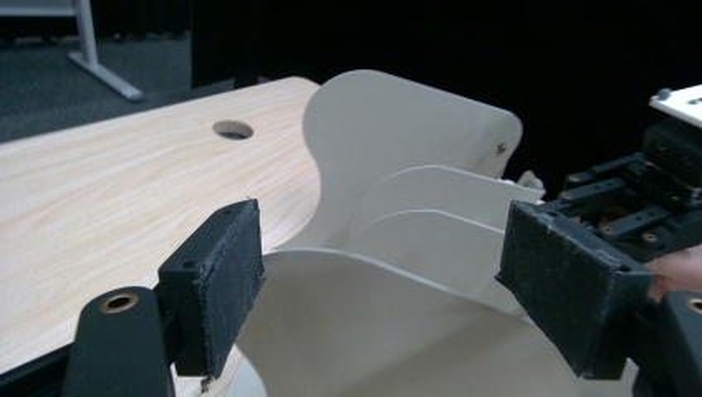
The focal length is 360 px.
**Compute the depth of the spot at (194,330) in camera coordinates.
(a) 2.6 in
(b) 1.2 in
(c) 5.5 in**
a

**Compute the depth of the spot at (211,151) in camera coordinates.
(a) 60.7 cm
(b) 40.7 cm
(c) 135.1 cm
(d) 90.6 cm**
b

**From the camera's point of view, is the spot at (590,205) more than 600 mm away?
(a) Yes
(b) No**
b

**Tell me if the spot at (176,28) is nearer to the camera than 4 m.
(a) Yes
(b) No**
a

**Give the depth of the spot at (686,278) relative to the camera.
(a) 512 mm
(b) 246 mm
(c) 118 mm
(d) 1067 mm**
b

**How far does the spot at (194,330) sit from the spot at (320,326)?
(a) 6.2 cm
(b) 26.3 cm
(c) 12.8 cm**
a

